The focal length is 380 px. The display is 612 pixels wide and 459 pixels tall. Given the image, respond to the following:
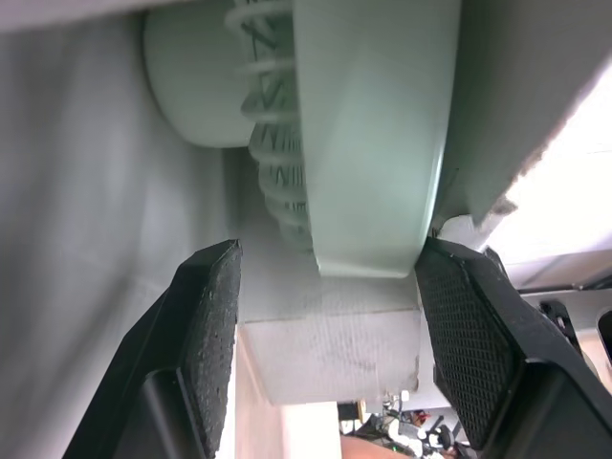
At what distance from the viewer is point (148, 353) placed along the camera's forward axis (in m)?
0.062

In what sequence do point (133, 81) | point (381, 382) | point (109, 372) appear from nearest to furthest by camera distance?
point (109, 372) → point (133, 81) → point (381, 382)

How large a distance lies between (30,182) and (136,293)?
0.123 feet

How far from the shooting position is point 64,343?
72mm

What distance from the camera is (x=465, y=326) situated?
71 millimetres

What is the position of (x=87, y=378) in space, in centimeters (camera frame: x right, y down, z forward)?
(-4.5, 3.0, 7.7)

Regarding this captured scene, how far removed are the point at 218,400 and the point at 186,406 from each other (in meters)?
0.016

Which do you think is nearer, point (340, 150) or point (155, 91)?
point (340, 150)

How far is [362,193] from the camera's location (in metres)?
0.069

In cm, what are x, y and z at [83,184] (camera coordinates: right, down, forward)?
(-4.7, -1.0, 8.0)

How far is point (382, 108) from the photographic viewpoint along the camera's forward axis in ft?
0.202

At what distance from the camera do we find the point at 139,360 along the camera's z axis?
6.1cm

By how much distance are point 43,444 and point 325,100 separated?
7.7cm

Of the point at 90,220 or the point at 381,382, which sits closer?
the point at 90,220

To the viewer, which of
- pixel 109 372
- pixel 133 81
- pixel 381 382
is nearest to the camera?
pixel 109 372

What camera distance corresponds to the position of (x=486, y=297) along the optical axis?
6.6 centimetres

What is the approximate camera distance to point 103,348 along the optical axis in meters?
0.082

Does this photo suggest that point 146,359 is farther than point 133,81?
No

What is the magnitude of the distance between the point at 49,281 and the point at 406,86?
7.3 centimetres

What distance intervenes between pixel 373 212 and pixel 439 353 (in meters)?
0.036

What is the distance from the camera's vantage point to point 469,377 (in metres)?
0.070

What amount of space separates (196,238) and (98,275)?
0.167 ft

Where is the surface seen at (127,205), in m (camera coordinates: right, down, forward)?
(-0.044, -0.006, 0.094)
